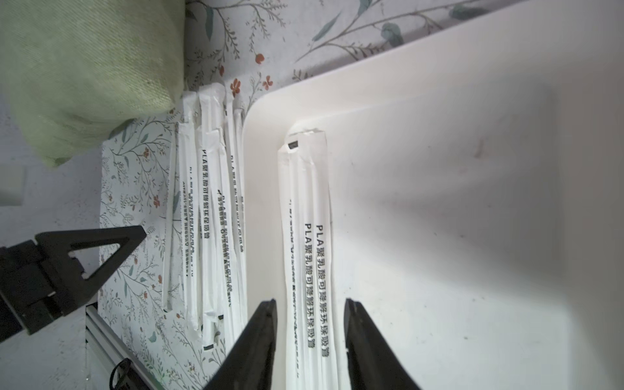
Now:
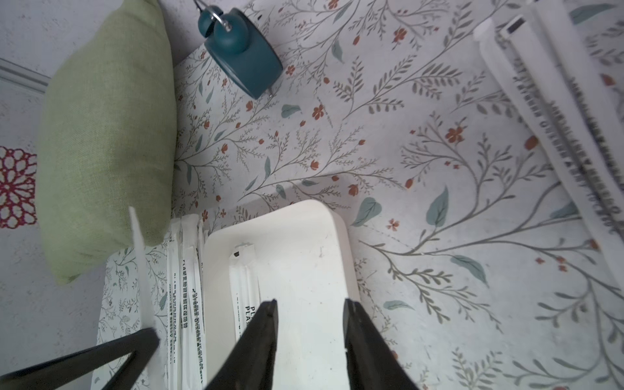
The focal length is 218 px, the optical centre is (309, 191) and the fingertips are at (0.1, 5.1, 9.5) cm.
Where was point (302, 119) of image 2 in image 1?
out of view
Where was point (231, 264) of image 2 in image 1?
[281, 159]
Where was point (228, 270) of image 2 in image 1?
[277, 168]
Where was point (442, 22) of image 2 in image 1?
out of view
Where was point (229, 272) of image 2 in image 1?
[278, 171]
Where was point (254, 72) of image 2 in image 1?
out of view
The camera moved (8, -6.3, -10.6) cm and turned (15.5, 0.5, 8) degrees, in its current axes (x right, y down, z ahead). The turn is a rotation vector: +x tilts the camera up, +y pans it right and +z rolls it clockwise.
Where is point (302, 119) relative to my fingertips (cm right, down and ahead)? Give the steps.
In image 1: out of view, so can't triangulate
Estimated depth: about 27.5 cm
Right of the camera: about -0.9 cm
Down from the camera: about -8.4 cm
From the fingertips = (right, down, depth) - fingertips = (-0.9, -8.4, 27.5) - (0.1, 5.1, 9.5) = (-1.0, -13.5, 18.0) cm
Is that point where the fingertips would close? no
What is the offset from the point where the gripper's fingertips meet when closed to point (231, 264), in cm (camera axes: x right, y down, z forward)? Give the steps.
In image 1: (281, 159)
Lens distortion: small
With the camera's turn undone = (281, 159) rotated by (-15.5, -0.5, -8) degrees = (279, 223)
Disparity in x = 279 - 231 = 48 px
Pixels from centre = 279 - 309 = -30 px
Depth = (focal length * move right - pixels from centre * move ahead) / disparity = (218 * 8 - (-30) * (-10.6)) / 48 = (1744 - 318) / 48 = 1426 / 48 = 29.7 cm
Right of the camera: about -10.6 cm
Down from the camera: about 9.2 cm
From the fingertips = (right, down, depth) - fingertips = (-10.6, 9.2, 29.7) - (0.1, 5.1, 9.5) = (-10.7, 4.1, 20.2) cm
Is that point where the fingertips would close? no
